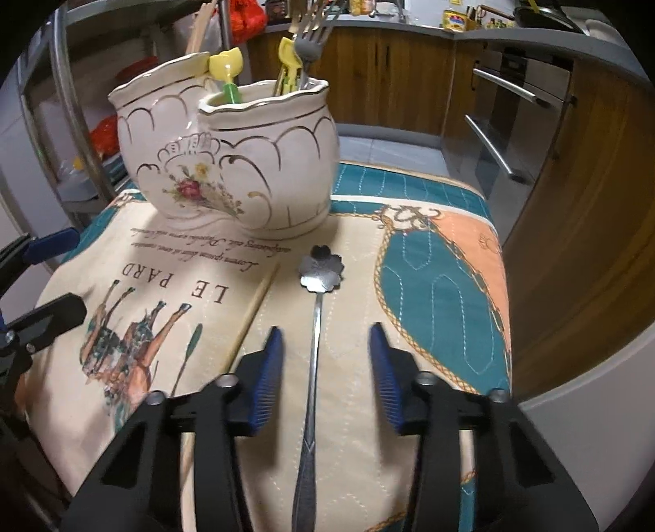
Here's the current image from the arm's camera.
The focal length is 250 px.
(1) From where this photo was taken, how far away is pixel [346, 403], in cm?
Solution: The depth is 11 centimetres.
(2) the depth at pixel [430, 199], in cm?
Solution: Looks like 19 centimetres.
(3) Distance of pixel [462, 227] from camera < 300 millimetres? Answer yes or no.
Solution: Yes
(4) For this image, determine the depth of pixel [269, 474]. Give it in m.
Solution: Its depth is about 0.08 metres.
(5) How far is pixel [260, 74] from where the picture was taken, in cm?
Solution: 117 centimetres, roughly.
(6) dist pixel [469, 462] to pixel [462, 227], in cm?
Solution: Estimated: 16 centimetres.
